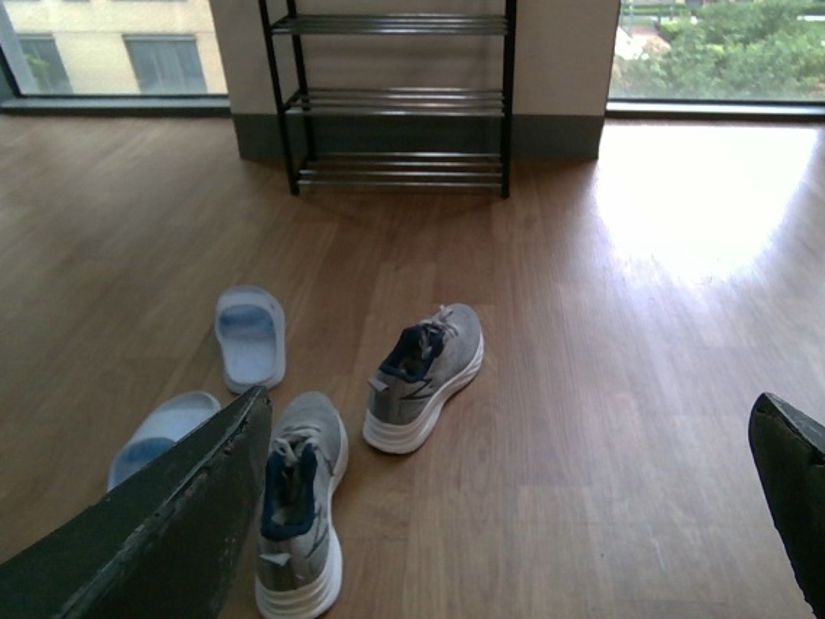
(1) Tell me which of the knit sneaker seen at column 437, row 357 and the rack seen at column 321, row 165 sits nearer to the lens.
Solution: The knit sneaker.
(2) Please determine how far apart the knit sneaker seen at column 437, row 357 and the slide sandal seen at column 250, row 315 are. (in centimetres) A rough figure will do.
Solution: 32 centimetres.
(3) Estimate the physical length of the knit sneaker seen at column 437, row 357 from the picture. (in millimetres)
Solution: 229 millimetres.
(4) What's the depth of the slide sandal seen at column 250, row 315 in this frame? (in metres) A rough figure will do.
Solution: 0.85 metres.
